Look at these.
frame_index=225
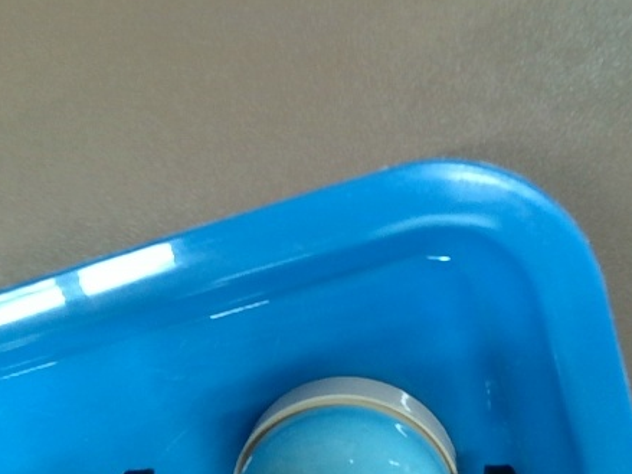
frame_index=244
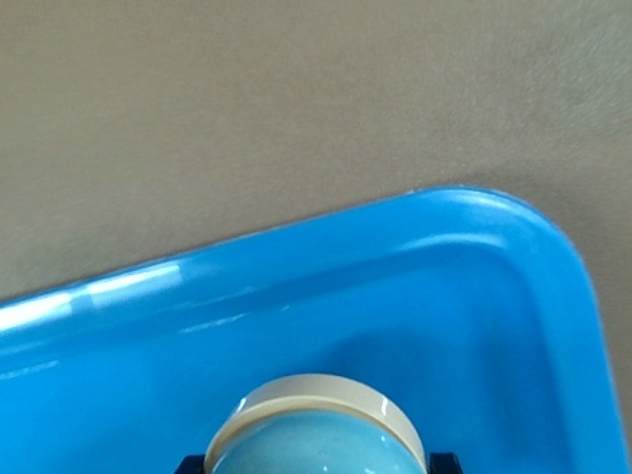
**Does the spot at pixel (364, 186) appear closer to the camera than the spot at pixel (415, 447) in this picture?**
No.

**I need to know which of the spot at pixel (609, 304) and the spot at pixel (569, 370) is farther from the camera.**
The spot at pixel (609, 304).

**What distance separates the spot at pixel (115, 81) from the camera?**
About 17.9 cm.

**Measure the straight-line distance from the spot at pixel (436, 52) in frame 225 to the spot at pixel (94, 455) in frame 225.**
About 15.3 cm.

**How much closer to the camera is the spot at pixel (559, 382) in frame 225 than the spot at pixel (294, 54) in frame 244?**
5.2 cm.

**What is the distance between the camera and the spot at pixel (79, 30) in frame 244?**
About 17.9 cm.

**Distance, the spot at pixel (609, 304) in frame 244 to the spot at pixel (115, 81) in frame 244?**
About 16.7 cm.

